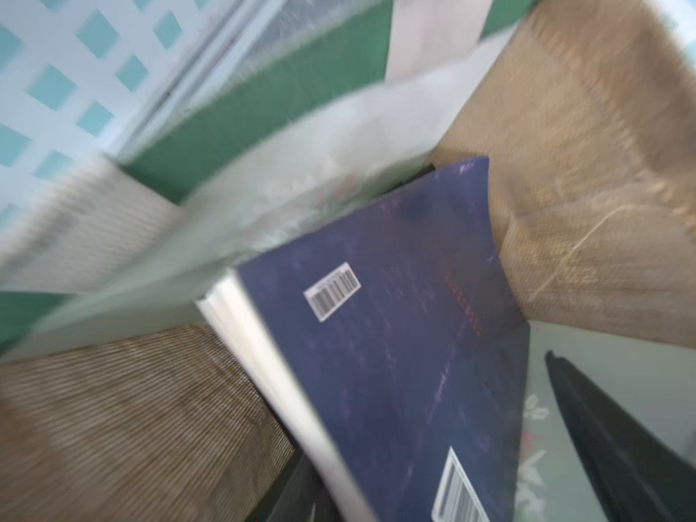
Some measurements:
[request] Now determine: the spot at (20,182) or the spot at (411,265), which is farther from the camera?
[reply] That's the spot at (20,182).
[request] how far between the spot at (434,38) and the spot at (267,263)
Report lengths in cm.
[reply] Close to 8.3 centimetres.
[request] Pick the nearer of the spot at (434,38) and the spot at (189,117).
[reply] Pretty sure it's the spot at (189,117).
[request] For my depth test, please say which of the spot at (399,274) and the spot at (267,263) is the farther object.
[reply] The spot at (399,274) is deeper.
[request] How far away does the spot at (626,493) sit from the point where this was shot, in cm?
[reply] About 6.2 centimetres from the camera.
